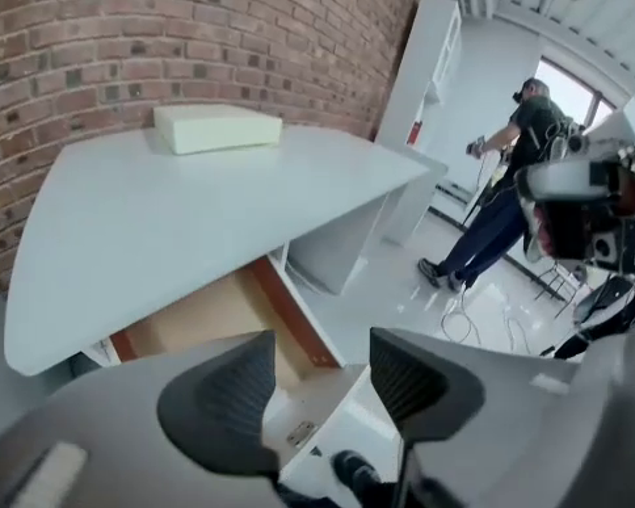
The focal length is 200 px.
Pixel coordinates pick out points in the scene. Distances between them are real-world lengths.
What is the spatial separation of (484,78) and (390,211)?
2.34 m

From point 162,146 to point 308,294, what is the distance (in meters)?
0.94

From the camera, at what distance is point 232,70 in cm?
47.4

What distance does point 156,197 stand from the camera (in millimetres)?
196

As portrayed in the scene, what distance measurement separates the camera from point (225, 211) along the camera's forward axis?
0.675 ft

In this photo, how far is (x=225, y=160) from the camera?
1.016ft

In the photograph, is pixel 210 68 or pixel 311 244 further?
pixel 311 244

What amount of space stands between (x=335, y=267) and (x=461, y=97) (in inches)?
100.37

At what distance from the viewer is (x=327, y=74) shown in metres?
0.75

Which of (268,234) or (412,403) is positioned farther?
(268,234)

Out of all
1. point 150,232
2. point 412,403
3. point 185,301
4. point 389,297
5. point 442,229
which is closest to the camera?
point 412,403

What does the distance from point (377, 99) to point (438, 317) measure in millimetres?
1640

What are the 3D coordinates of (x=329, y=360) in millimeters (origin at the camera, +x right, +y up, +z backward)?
(23, -205, -361)

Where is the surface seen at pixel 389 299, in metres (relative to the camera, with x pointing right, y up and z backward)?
(0.457, -0.302, -1.225)

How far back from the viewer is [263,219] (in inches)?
8.31

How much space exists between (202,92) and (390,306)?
4.518ft

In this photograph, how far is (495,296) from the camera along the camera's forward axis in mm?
1481

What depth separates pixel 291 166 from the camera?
1.175ft

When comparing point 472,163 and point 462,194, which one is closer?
point 462,194

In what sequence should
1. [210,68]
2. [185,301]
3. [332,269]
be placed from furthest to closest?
[332,269] → [210,68] → [185,301]

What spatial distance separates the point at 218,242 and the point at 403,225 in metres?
1.66

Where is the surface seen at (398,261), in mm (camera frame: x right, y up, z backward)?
(663, -72, -1564)

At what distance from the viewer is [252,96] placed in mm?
593
